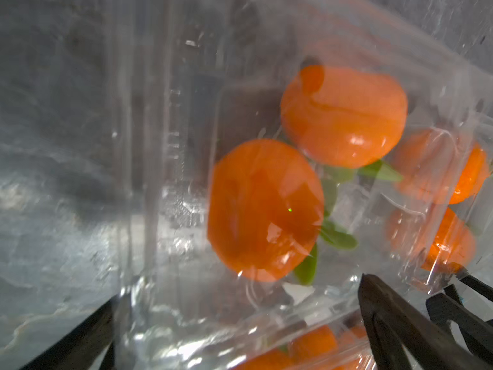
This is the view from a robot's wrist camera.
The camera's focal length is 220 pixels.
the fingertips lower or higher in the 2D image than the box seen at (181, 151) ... lower
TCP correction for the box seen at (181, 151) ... left 1.6 inches; up 1.7 inches
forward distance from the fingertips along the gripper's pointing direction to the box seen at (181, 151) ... 1.9 inches
